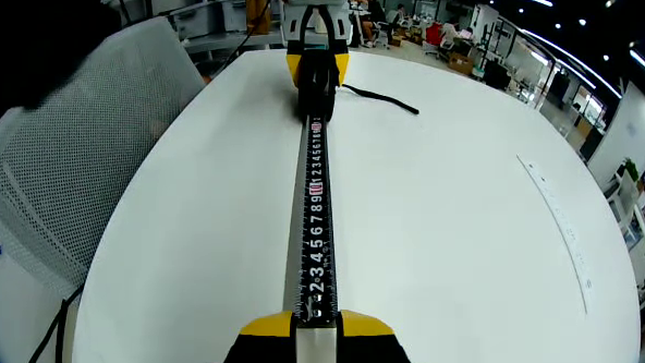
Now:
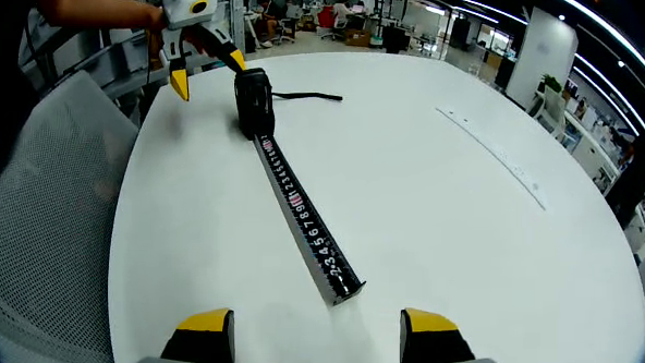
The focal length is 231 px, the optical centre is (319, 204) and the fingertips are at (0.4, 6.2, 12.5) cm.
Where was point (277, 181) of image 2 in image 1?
[306, 162]
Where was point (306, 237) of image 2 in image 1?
[305, 232]
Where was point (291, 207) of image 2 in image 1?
[306, 194]
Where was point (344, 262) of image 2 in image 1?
[332, 279]
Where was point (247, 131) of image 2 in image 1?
[302, 110]
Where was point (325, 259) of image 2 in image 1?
[312, 268]
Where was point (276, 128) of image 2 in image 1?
[334, 116]
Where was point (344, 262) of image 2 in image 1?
[332, 279]
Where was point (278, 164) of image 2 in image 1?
[317, 147]
